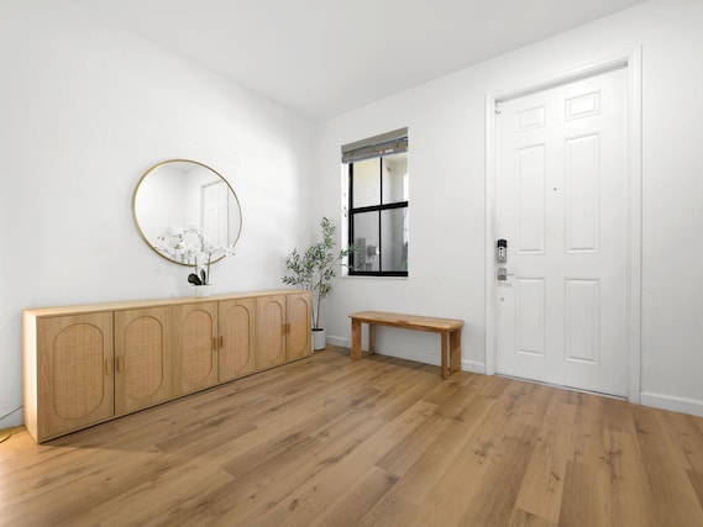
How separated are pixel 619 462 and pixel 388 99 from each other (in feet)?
11.8

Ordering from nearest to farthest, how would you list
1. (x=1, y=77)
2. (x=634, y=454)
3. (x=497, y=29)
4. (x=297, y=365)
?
(x=634, y=454) → (x=1, y=77) → (x=497, y=29) → (x=297, y=365)

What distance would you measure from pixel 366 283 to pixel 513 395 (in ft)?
6.24

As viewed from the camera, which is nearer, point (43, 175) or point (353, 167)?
point (43, 175)

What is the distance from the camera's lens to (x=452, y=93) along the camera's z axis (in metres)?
3.11

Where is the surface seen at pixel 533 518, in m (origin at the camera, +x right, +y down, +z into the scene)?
(0.70, 0.99, 1.22)

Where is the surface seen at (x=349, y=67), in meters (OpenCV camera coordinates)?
(-0.02, -1.86, 3.08)

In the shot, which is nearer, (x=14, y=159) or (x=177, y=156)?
(x=14, y=159)

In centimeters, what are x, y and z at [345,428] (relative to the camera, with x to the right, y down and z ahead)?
(-3, 101, 198)

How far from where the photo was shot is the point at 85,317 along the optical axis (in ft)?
6.74

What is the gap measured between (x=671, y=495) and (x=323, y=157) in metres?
4.12

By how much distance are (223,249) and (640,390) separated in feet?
11.6

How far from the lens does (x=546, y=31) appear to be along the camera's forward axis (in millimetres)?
2523

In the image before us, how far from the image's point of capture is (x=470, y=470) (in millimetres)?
1535

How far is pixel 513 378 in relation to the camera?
2.79m

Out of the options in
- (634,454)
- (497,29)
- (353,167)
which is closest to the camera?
(634,454)

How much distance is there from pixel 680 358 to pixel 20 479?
12.4 ft

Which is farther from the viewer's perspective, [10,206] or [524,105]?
[524,105]

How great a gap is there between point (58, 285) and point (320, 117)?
3.15m

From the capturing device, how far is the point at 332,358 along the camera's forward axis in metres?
3.48

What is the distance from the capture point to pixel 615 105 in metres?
2.35

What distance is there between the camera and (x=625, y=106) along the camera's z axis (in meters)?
2.31

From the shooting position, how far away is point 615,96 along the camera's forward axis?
235 cm
